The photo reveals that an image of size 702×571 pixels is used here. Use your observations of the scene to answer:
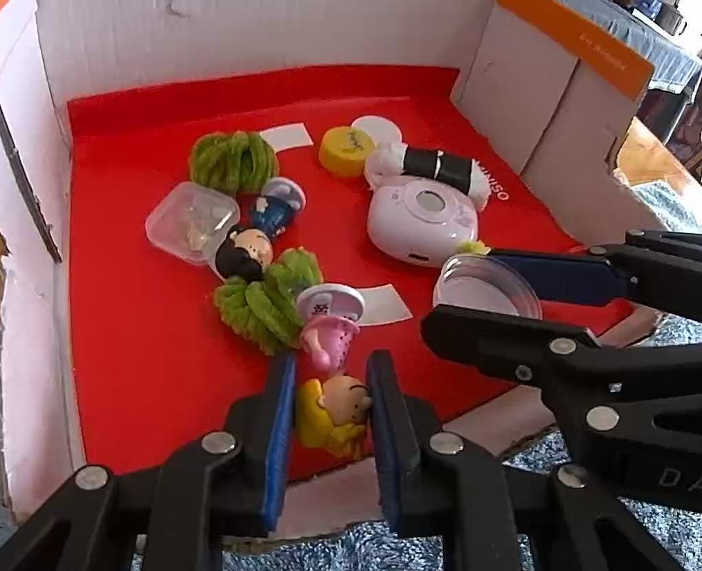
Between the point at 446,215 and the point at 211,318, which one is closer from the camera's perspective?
the point at 211,318

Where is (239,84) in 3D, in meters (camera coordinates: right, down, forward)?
(-0.062, -0.112, 0.214)

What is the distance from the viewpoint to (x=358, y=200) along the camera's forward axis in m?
0.209

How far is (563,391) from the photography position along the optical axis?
89 millimetres

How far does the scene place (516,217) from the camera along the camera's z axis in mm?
223

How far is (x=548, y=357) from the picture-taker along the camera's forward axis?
97 mm

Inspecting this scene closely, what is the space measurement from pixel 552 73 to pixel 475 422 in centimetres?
20.0

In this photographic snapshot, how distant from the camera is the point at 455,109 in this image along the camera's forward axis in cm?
27.9

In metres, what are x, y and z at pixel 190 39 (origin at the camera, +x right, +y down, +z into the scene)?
(-0.083, -0.126, 0.182)

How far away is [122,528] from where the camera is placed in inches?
2.45

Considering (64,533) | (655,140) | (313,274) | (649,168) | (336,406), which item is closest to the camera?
(64,533)

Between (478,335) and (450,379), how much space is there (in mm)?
44

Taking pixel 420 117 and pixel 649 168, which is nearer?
pixel 420 117

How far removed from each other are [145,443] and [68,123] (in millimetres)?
173

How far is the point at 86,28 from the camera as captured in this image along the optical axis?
5.81 inches

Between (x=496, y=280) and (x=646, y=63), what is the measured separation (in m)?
0.139

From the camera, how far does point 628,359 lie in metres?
0.084

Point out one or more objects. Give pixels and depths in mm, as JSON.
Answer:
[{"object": "pink cup toy", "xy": [331, 323], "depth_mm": 120}, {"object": "yellow doll", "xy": [334, 413], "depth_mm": 101}, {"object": "open-fronted cardboard box", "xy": [262, 4], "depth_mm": 184}]
